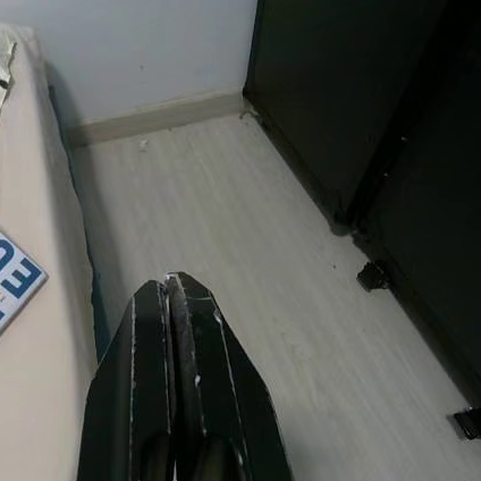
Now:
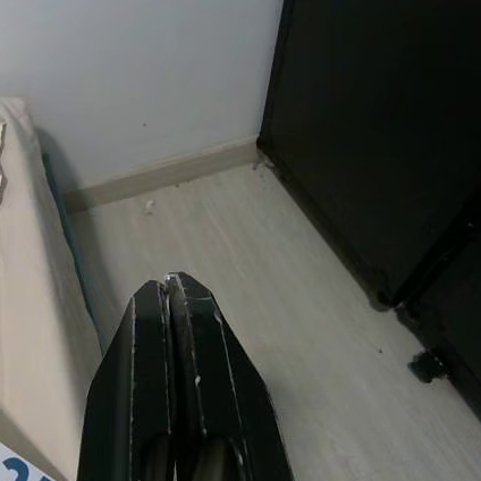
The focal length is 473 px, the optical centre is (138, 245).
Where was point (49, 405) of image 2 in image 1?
[34, 223]
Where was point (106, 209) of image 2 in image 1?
[103, 146]
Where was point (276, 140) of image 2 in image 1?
[259, 87]
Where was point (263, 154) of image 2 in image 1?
[248, 103]
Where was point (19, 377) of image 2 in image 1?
[13, 206]
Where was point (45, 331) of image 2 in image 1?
[36, 179]
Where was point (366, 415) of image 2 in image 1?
[315, 316]
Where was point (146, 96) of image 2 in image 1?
[143, 38]
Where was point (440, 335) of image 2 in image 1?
[382, 245]
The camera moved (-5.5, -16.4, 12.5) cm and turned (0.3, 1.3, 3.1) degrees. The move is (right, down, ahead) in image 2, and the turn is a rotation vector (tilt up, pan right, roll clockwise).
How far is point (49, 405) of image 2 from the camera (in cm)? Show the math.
Match in image 1: (34, 223)
Lens distortion: small
Corrected for the turn = (34, 223) rotated by (-0.3, -1.3, -3.1) degrees = (22, 231)
Parallax in y = 231 - 405 = -174 px
Pixels from centre = 231 - 245 = -14 px
Depth = (focal length * move down - pixels from centre * move ahead) / parallax = (473 * (-16.4) - (-14) * 12.5) / (-174) = (-7757.2 - (-175)) / (-174) = -7582.2 / (-174) = 43.6 cm
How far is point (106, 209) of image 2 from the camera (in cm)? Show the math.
Match in image 1: (103, 146)
Lens distortion: small
Corrected for the turn = (103, 146) rotated by (-0.3, -1.3, -3.1) degrees = (87, 151)
Parallax in y = 151 - 209 = -58 px
Pixels from centre = 151 - 245 = -94 px
Depth = (focal length * move down - pixels from centre * move ahead) / parallax = (473 * (-16.4) - (-94) * 12.5) / (-58) = (-7757.2 - (-1175)) / (-58) = -6582.2 / (-58) = 113.5 cm
